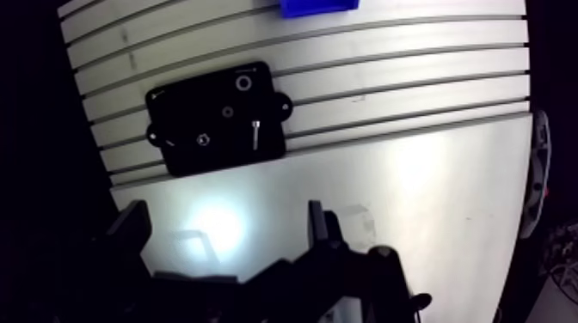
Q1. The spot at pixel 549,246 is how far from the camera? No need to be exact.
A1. 69 inches.

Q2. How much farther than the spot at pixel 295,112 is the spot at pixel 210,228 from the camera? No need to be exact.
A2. 3 inches.

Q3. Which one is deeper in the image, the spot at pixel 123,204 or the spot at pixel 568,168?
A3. The spot at pixel 568,168.

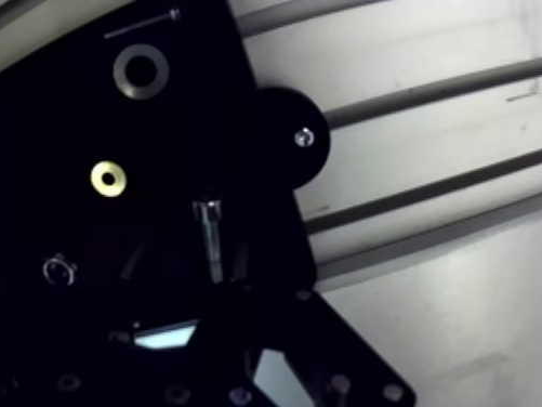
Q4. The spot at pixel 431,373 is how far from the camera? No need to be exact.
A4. 10 inches.

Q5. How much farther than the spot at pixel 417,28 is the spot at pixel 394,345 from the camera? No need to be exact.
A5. 3 inches.

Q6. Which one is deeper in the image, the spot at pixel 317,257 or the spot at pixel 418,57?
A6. The spot at pixel 317,257.

